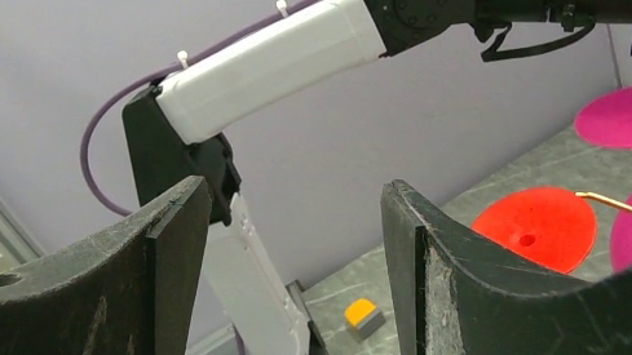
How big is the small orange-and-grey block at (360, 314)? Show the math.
Real span ≈ 5.0 cm
Opposite edges: (351, 304), (375, 331)
Span in pixels = sqrt((375 - 351)^2 + (331 - 304)^2) = 36 px
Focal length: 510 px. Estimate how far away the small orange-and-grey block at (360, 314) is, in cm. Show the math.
Depth = focal length * real span / span in pixels = 510 * 5.0 / 36 = 70.8 cm
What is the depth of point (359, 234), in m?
0.884
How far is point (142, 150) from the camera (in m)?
0.395
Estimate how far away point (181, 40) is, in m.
0.725
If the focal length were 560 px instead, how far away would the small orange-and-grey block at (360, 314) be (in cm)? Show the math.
Depth = focal length * real span / span in pixels = 560 * 5.0 / 36 = 77.8 cm
